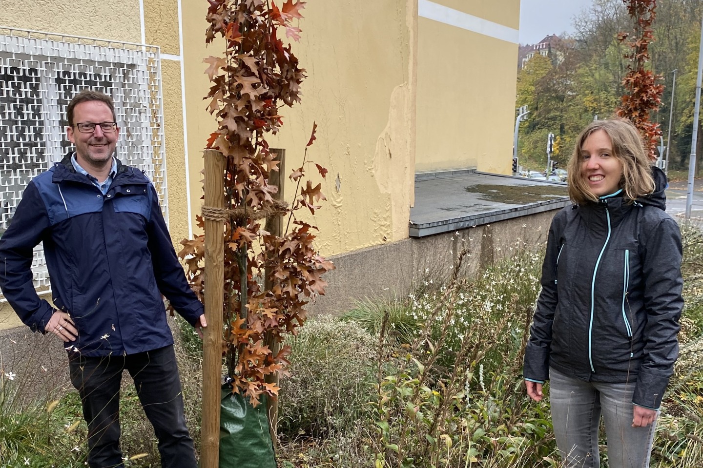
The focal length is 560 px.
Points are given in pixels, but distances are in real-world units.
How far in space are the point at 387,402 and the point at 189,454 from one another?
994 millimetres

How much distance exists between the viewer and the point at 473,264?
7410 mm

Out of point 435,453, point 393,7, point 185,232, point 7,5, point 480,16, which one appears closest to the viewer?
point 435,453

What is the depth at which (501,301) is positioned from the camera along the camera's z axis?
16.8ft

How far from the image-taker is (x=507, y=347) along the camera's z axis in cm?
411

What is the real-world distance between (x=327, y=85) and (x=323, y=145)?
60cm

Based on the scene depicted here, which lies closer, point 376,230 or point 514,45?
point 376,230

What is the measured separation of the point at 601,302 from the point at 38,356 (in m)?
3.35

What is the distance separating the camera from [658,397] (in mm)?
2211

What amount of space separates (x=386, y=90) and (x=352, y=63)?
0.59 metres

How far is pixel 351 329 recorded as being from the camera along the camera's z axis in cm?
443

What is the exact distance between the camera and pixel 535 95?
54.2 m

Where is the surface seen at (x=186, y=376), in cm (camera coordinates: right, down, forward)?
(-104, 89, 353)

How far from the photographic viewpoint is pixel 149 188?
2.59 m

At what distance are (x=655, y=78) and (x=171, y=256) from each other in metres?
5.53

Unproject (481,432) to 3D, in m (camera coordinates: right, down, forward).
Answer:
(0.64, 0.98, 2.77)

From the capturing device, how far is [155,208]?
261 cm

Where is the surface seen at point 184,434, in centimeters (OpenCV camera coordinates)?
(-79, 95, 267)

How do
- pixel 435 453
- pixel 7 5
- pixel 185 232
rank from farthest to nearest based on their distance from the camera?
pixel 185 232, pixel 7 5, pixel 435 453

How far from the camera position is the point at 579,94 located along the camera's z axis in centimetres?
5019

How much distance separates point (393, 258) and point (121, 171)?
433cm

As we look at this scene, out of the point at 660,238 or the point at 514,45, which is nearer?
the point at 660,238

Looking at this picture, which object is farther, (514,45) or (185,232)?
(514,45)
